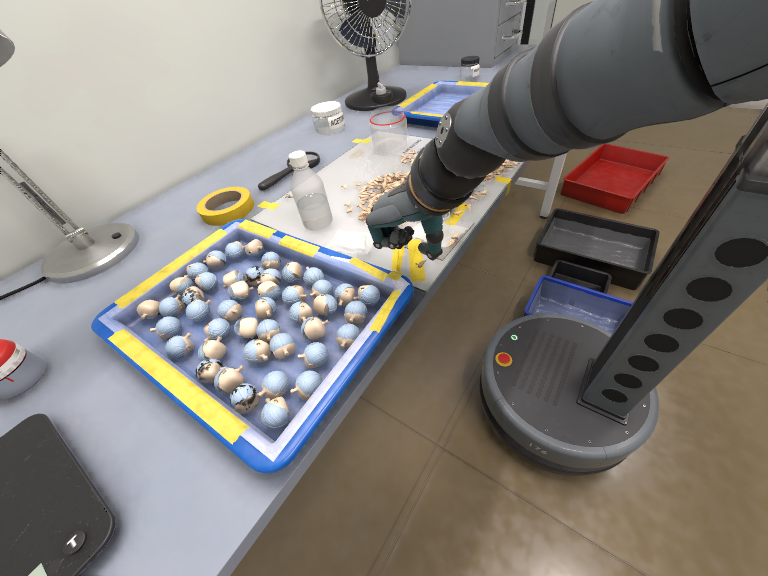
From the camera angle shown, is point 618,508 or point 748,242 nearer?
point 748,242

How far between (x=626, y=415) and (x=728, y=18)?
37.80 inches

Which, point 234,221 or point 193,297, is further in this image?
point 234,221

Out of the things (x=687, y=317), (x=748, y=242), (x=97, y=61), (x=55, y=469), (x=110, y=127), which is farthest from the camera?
(x=110, y=127)

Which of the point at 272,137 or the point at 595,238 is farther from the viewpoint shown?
the point at 595,238

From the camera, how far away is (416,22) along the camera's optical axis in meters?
1.24

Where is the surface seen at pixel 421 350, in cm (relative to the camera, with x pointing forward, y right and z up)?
(128.2, 14.8, -24.6)

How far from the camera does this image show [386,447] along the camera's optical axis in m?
1.05

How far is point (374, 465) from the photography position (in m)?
1.02

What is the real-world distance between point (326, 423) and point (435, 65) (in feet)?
4.70

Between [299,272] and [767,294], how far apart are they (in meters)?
1.80

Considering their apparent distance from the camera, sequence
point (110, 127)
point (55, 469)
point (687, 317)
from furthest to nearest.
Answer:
1. point (110, 127)
2. point (687, 317)
3. point (55, 469)

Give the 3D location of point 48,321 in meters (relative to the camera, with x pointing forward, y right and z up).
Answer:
(0.535, -0.552, -0.055)

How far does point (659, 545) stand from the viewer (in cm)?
81.5

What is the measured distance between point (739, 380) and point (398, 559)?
1.22 metres

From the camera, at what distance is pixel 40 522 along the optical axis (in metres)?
0.31

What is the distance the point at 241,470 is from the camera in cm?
34.1

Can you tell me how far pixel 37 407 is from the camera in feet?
1.39

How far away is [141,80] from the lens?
2.332 feet

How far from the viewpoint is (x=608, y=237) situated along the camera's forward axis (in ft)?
5.11

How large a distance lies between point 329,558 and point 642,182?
2.32m

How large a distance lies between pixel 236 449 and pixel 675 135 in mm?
3058

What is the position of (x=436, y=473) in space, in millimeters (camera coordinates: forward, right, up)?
(982, 158, -560)
